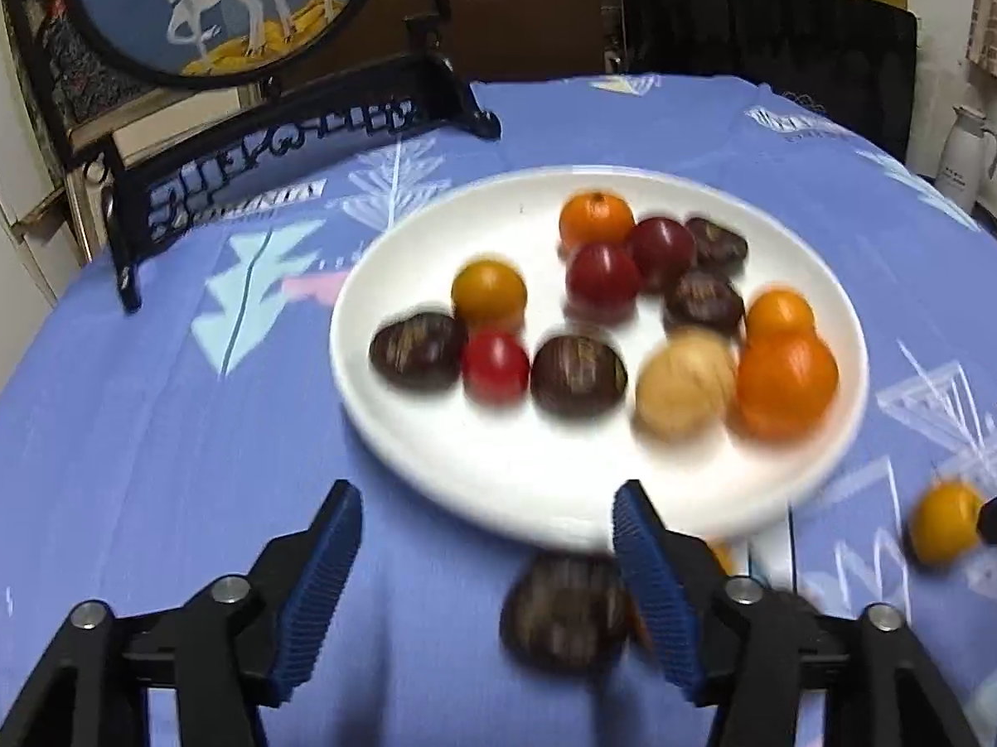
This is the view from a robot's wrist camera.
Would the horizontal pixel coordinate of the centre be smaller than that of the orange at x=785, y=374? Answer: yes
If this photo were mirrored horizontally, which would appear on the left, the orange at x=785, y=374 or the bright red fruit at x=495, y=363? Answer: the orange
